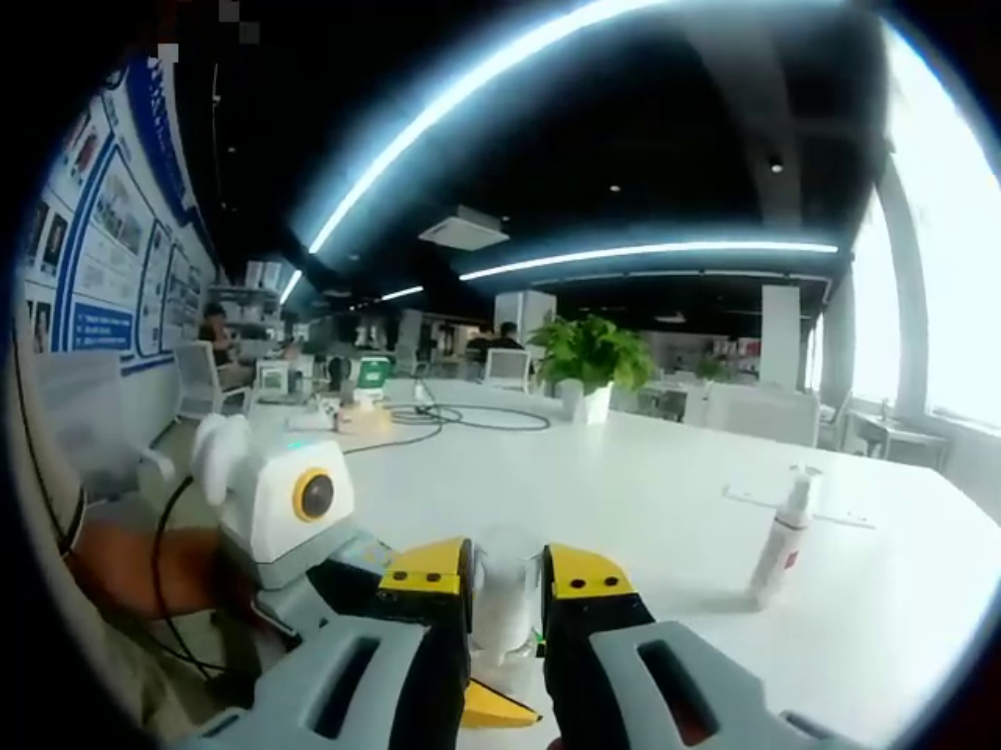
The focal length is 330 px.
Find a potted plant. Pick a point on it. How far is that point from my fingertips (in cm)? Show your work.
Where the fingertips would meet: at (541, 522), depth ≈ 12.8 cm
Potted plant: at (590, 357), depth ≈ 86.3 cm
Forward = object depth − fingertip depth = 86.3 − 12.8 = 73.5 cm
Right of the fingertips ≈ 19.2 cm
Down from the fingertips ≈ -13.4 cm
Straight-line distance = √(forward² + right² + down²) = √(73.5² + 19.2² + (-13.4)²) = 77.1 cm
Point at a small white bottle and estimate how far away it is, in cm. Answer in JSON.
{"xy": [781, 530], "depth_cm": 17.4}
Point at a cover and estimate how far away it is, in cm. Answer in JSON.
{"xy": [504, 583], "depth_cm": 10.0}
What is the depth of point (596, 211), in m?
3.105
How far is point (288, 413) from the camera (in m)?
0.722
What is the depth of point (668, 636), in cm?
4.9
